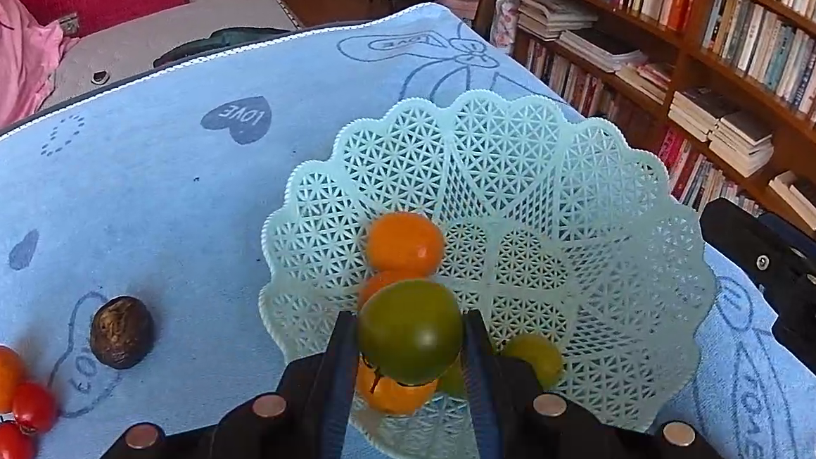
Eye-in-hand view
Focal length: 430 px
[INFO] the green tomato at (411, 331) width, estimated: 2.8 cm
[INFO] the blue towel vs the green tomato at (411, 331) nearer: The green tomato
[INFO] the orange at (407, 241) camera distance: 22.1 cm
